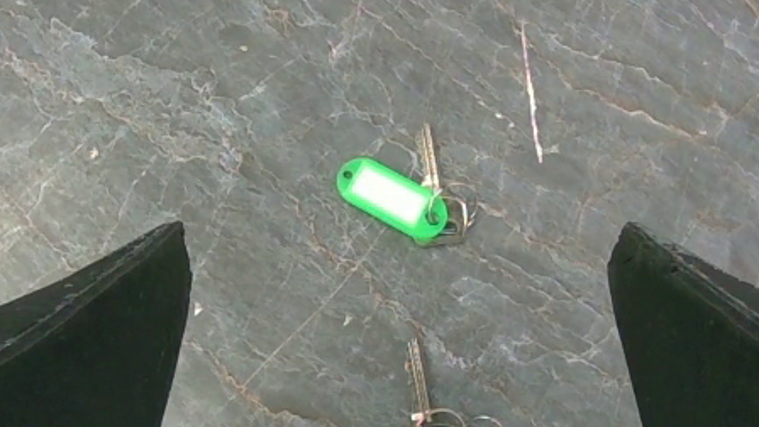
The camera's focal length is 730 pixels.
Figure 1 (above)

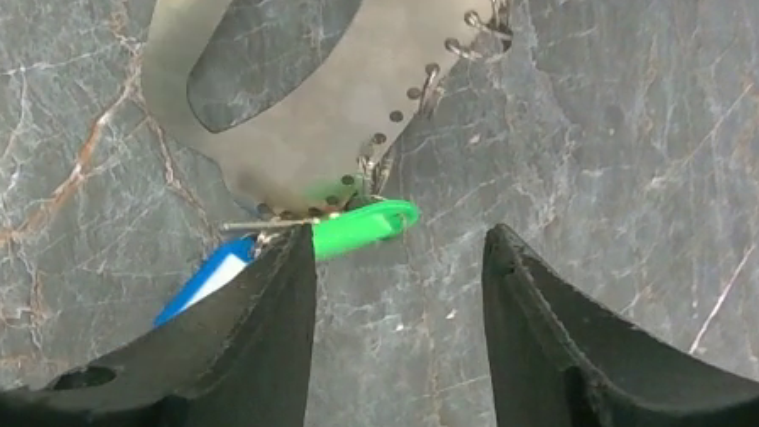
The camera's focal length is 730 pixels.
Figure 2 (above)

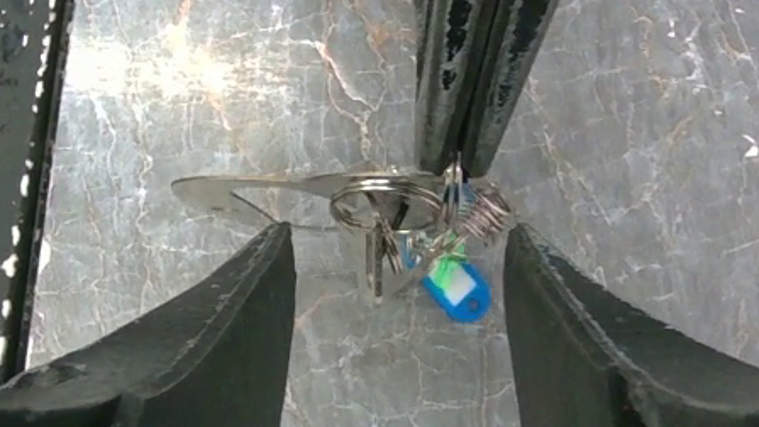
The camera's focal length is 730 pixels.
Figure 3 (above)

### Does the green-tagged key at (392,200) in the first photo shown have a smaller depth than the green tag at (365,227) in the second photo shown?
No.

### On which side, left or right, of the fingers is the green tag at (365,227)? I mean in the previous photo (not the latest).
Left.

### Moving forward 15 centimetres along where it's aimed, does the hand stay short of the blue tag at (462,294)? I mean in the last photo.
No.

